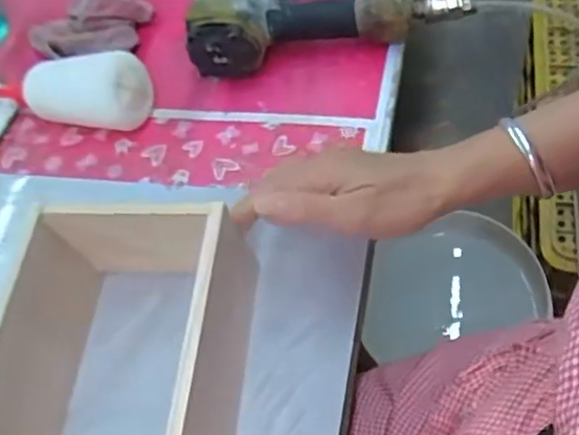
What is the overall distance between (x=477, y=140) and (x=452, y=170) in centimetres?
3.3

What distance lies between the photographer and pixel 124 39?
0.645 metres

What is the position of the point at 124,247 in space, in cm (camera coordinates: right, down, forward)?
(-11.2, 2.2, 46.3)

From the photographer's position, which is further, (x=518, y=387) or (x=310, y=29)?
(x=310, y=29)

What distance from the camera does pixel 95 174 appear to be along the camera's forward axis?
58.4cm

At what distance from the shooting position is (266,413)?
423 mm

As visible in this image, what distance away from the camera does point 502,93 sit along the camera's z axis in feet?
4.656

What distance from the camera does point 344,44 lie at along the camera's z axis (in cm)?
57.9

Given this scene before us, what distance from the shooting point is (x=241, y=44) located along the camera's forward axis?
21.87 inches

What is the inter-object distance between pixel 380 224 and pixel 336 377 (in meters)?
0.123

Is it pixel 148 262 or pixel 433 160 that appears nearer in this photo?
pixel 433 160

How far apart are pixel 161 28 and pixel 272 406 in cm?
41.1

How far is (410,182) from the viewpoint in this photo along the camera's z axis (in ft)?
1.227

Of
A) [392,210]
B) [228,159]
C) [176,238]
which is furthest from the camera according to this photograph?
[228,159]

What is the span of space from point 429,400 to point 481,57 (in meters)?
1.081

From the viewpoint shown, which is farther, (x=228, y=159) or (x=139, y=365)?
(x=228, y=159)

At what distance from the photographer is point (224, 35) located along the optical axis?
0.552m

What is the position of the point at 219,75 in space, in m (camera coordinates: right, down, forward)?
(-0.059, -0.127, 0.585)

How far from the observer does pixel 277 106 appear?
0.568 meters

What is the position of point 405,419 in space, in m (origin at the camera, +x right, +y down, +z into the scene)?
(0.087, 0.152, 0.457)

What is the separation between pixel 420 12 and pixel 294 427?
37.2cm

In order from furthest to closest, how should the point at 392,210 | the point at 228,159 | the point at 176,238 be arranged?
the point at 228,159, the point at 176,238, the point at 392,210

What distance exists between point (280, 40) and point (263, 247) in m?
0.210
